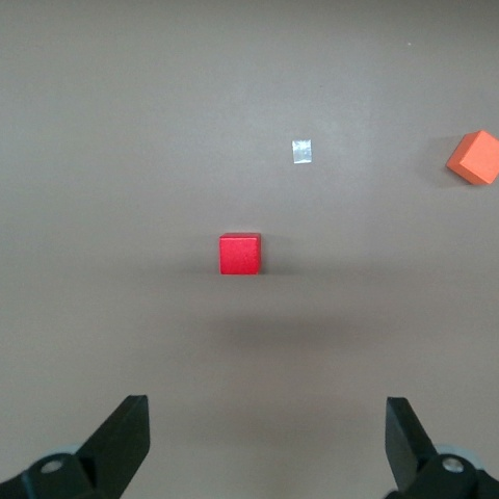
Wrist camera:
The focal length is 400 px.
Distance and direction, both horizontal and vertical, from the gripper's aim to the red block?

left: 5.9cm; up: 3.1cm

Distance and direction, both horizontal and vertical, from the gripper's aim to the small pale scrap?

right: 2.1cm; up: 16.6cm

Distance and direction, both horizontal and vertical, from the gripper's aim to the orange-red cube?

right: 23.9cm; up: 15.1cm

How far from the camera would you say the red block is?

~51.5cm

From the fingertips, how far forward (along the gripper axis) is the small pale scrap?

~39.3cm

